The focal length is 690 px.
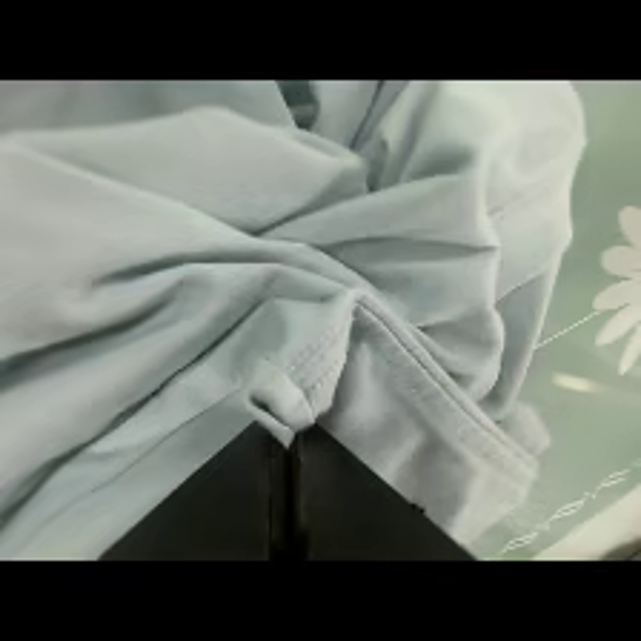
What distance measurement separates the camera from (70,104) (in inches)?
7.19

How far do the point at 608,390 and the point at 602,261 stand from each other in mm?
76

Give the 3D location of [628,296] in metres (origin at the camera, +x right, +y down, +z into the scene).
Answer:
(0.161, -0.017, 0.335)

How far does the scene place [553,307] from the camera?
313 millimetres

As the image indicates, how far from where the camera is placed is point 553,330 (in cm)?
31.9

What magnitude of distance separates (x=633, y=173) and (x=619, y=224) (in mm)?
23

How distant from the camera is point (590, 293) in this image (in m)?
0.322

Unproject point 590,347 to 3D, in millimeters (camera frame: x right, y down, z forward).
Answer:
(143, 8, 336)

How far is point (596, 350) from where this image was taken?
1.111ft

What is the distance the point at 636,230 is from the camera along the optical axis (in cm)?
32.1

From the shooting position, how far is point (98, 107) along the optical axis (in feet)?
0.608

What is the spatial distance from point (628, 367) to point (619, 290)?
4.9 cm

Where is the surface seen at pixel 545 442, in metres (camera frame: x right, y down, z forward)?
(0.123, 0.055, 0.345)

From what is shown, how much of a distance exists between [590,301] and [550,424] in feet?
0.211

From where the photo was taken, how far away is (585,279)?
31.6 cm

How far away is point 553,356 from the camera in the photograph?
0.325 meters

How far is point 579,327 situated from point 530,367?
0.032 metres
